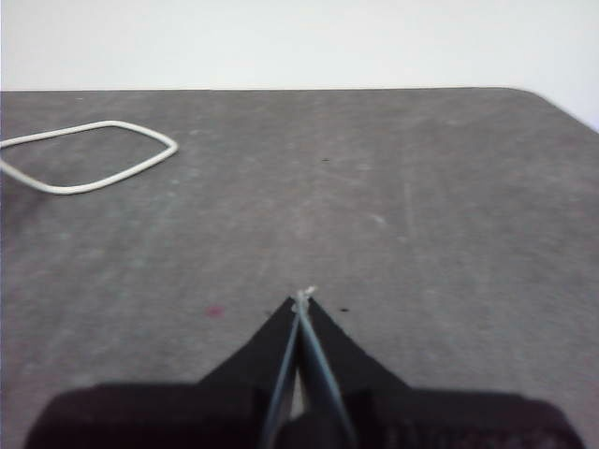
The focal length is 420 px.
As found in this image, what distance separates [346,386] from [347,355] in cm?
1.3

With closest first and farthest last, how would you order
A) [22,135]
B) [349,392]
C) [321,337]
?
[349,392] < [321,337] < [22,135]

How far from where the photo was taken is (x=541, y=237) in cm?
36.3

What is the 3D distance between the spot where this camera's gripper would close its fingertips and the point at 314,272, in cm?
18.9

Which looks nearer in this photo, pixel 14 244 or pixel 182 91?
pixel 14 244

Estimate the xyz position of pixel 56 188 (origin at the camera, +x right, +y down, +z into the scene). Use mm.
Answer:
(-246, -34, 417)

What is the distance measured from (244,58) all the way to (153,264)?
474mm

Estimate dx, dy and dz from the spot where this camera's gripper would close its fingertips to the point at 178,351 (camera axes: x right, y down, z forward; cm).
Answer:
(-7.9, 5.3, 12.7)

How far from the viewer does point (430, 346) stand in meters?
0.265

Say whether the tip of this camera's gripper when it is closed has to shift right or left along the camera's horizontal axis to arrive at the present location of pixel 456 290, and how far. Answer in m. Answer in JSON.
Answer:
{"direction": "right", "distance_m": 0.108}

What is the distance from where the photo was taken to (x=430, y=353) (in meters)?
0.260

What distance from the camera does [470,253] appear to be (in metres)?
0.342

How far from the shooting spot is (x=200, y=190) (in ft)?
1.409

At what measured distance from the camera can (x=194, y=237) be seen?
0.361m

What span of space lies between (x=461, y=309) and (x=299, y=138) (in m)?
0.325

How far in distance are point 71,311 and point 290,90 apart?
0.534 meters

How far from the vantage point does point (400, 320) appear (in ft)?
0.925

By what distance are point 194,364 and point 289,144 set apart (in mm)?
335

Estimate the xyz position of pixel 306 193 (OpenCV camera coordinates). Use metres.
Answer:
(-0.001, -0.030, 0.425)

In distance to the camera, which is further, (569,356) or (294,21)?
(294,21)

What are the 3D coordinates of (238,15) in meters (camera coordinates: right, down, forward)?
(-0.106, -0.322, 0.656)

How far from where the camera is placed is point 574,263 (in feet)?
1.092

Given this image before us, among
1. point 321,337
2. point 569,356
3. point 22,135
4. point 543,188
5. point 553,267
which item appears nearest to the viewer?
point 321,337

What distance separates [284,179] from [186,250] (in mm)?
147

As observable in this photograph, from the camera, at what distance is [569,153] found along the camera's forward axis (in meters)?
0.507

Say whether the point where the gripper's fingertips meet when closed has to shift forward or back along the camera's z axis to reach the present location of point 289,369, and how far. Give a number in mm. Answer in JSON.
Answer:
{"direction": "back", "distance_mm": 32}

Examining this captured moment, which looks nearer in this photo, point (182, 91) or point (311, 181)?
point (311, 181)
